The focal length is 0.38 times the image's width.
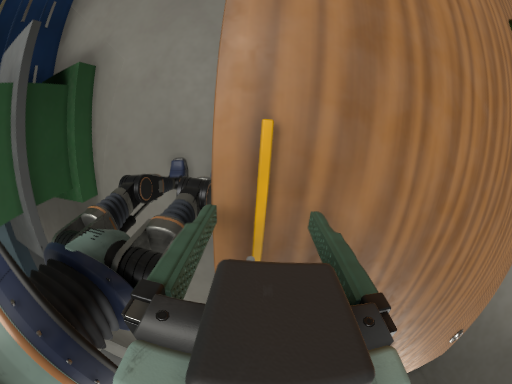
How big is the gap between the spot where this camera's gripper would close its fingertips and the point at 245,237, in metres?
0.042

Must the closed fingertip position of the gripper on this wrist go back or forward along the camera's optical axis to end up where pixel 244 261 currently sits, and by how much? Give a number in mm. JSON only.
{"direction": "back", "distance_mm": 119}

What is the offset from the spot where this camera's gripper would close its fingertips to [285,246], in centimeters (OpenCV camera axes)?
(2.5, 3.6, 3.1)

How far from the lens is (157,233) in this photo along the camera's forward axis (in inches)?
15.95

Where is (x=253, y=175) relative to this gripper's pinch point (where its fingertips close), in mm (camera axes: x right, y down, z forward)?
(-9, -37, 9)

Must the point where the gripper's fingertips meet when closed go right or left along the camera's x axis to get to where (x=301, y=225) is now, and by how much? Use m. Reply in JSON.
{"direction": "right", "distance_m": 0.039}

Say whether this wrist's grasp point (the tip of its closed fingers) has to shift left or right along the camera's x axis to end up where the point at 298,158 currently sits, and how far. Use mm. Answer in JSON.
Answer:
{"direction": "right", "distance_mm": 32}

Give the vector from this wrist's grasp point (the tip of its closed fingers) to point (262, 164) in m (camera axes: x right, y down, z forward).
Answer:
(-0.001, -0.045, -0.005)

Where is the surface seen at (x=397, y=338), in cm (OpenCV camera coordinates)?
(33.9, 35.1, 28.5)

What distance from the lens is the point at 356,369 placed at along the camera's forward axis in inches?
0.75

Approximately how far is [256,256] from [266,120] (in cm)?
13.0

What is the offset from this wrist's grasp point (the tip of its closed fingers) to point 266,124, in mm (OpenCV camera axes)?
(2, -76, -15)

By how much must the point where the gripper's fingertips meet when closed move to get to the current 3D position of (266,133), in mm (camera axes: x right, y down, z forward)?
(2, -69, -13)

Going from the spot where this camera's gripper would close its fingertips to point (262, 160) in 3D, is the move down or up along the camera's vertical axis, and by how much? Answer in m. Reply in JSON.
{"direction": "up", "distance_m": 0.048}

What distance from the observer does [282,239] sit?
196 mm

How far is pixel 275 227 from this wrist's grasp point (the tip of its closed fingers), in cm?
3.1

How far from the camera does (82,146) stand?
96.1 centimetres

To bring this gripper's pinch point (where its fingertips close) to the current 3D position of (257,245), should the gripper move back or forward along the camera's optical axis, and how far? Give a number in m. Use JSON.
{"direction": "forward", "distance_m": 0.020}
